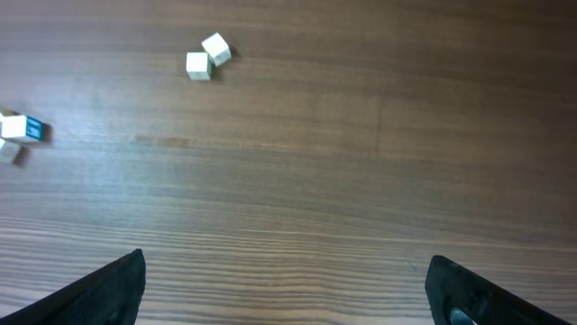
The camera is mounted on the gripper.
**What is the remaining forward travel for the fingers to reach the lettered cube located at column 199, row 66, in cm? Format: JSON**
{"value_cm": 38.2}

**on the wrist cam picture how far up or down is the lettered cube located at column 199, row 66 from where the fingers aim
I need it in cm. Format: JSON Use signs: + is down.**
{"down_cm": -2.0}

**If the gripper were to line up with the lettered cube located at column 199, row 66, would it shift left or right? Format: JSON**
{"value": "left"}

